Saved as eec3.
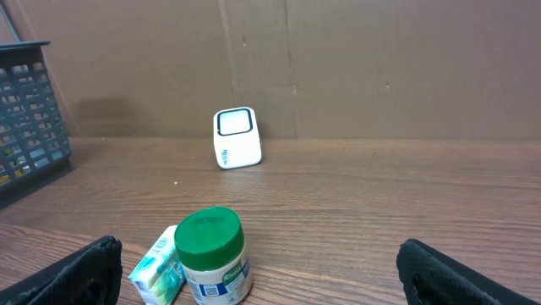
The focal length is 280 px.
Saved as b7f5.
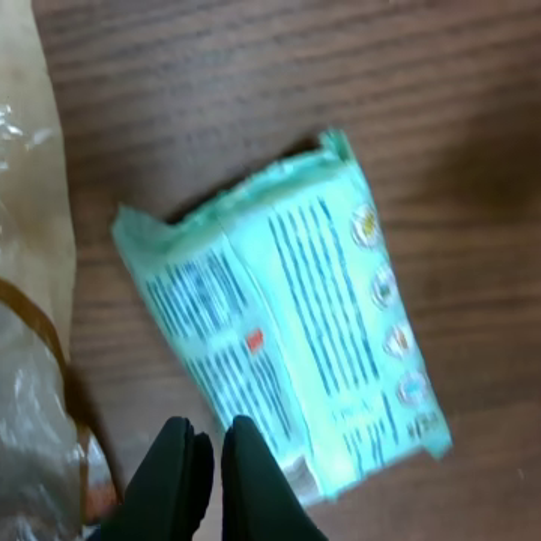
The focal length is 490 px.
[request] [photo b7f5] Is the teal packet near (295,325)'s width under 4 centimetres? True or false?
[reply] False.
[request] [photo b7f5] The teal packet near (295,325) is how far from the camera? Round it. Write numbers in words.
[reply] Fourteen centimetres.
